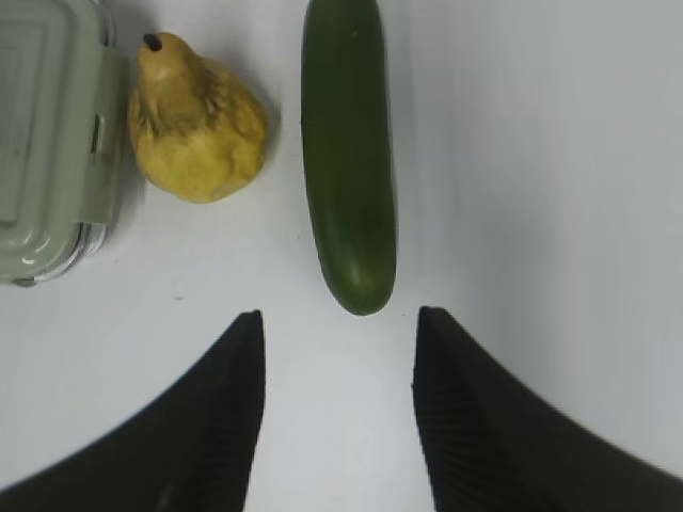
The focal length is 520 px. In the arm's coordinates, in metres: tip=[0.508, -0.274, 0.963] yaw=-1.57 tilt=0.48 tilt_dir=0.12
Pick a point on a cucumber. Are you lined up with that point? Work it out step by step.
Cucumber: at (346, 148)
Spot straight below the gripper: (351, 301)
Gap right in the picture ≈ -0.002 m
Gap up in the picture ≈ 0.075 m
Picture right, in the arm's axes = (cos(yaw), sin(yaw)) = (cos(-1.57), sin(-1.57)) = (0.001, -1.000)
Picture up, in the arm's axes = (-sin(yaw), cos(yaw)) = (1.000, 0.001)
Move = gap right × picture right + gap up × picture up = -0.002 × (0.001, -1.000) + 0.075 × (1.000, 0.001) = (0.075, 0.002) m
Goal = tip + move = (0.508, -0.274) + (0.075, 0.002) = (0.583, -0.272) m
Distance to move = √(0.075² + 0.002²) = 0.075 m
Lined up (within 0.02 m)? 0.075 ≥ 0.02, so no
